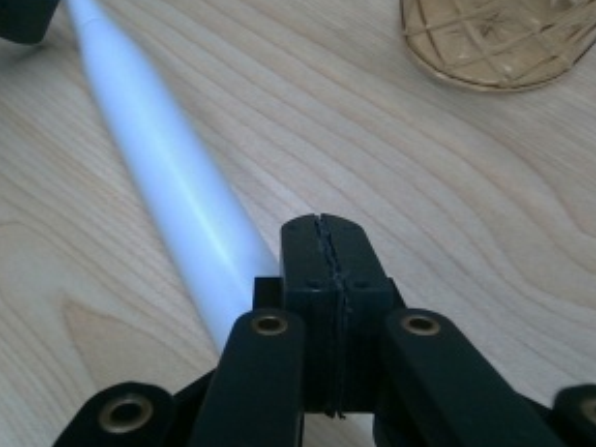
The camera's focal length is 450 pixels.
**distance the spot at pixel (363, 21) and the spot at pixel (454, 338)
A: 21.8 centimetres
B: 7.1 centimetres
C: 10.3 centimetres
D: 15.0 centimetres**
D

**How far off is the spot at pixel (553, 150) from whoever took this picture?
A: 15.1 centimetres
B: 50.6 centimetres
C: 27.6 centimetres
D: 92.6 centimetres**
A

**Guess how far the spot at pixel (272, 104) is from the lens.
A: 26.8 centimetres
B: 16.5 centimetres**
B

**the depth at the spot at pixel (106, 112)?
A: 64.3 centimetres
B: 15.2 centimetres
C: 132.4 centimetres
D: 31.3 centimetres**
B

**What is the distance between the camera and the spot at pixel (363, 21)?
A: 8.5 centimetres
B: 18.2 centimetres
C: 4.0 centimetres
D: 1.9 centimetres**
B

**closer to camera: the spot at pixel (56, 365) or the spot at pixel (454, 338)?
A: the spot at pixel (56, 365)
B: the spot at pixel (454, 338)**
B

